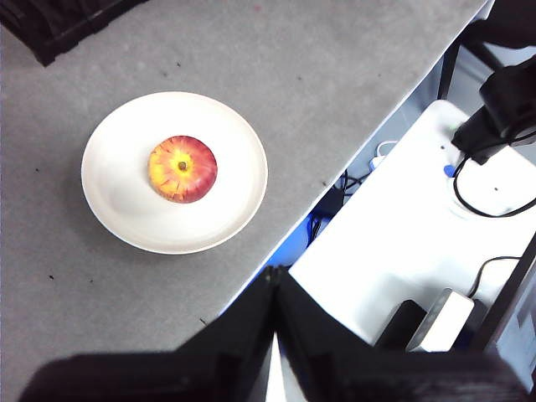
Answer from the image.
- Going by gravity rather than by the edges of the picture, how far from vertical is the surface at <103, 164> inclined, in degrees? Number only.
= 69
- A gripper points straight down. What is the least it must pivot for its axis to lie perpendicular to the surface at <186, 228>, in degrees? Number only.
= 2
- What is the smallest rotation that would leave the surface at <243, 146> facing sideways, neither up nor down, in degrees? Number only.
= 69
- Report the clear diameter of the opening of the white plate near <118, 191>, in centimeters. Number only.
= 18.6
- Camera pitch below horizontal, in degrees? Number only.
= 67
